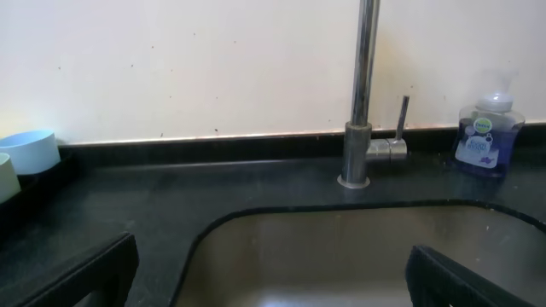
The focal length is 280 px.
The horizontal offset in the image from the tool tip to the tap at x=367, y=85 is 11.8 cm right.
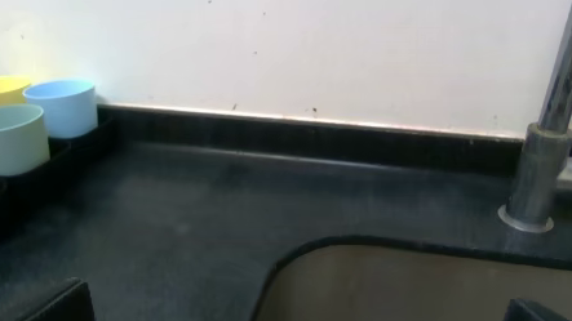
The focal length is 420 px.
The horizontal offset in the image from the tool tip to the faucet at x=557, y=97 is 20.9 cm right.
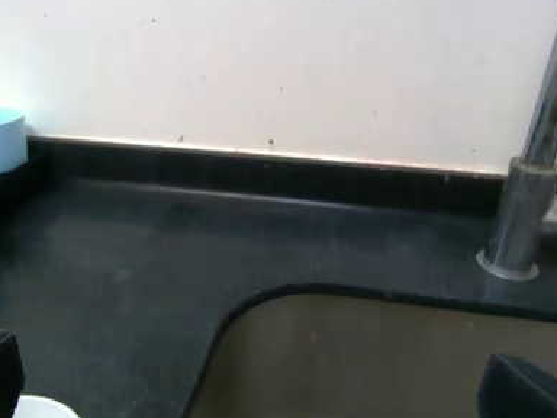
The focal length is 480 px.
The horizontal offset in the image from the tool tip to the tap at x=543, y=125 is 20.9 cm right.
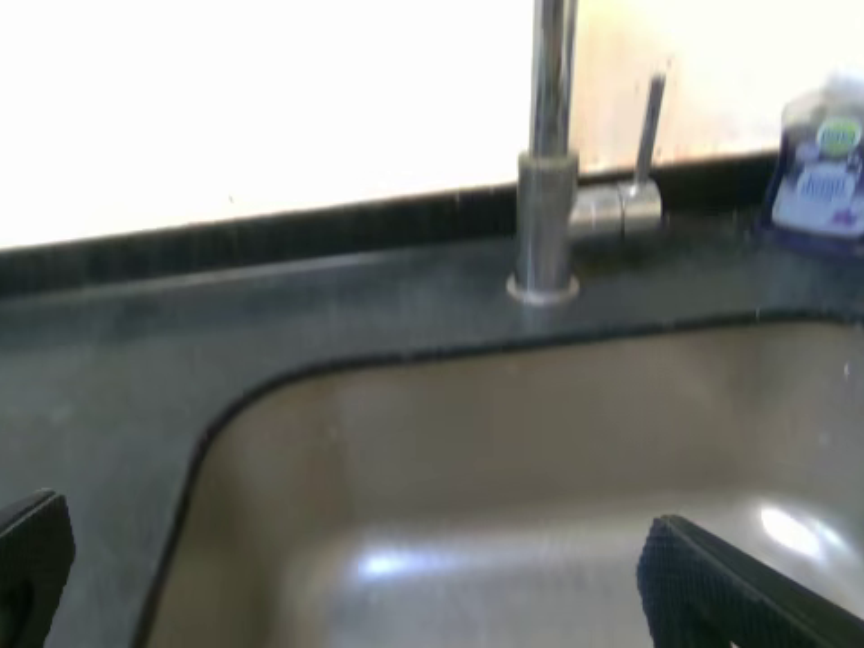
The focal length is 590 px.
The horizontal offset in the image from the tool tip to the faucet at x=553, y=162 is 11.2 cm right.
